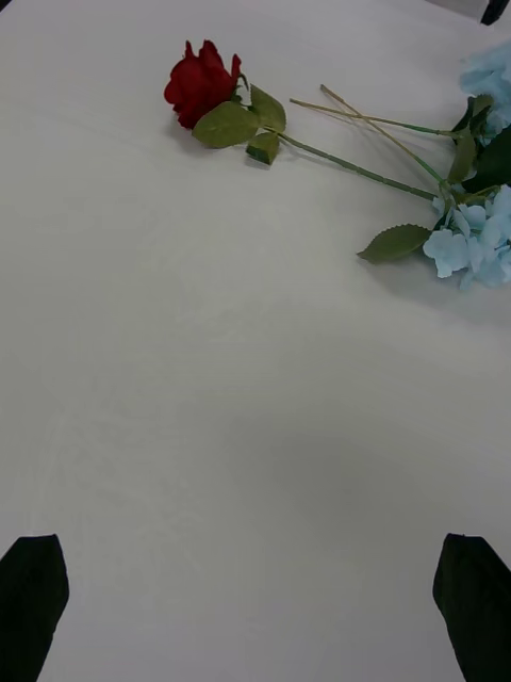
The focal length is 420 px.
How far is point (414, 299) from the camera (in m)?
0.414
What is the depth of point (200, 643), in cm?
29.1
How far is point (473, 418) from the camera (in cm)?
37.8
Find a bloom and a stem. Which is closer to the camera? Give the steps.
Bloom: pixel (192, 88), depth ≈ 41.1 cm
Stem: pixel (282, 135), depth ≈ 46.1 cm
Compare the depths: 41.1 < 46.1
Closer: bloom
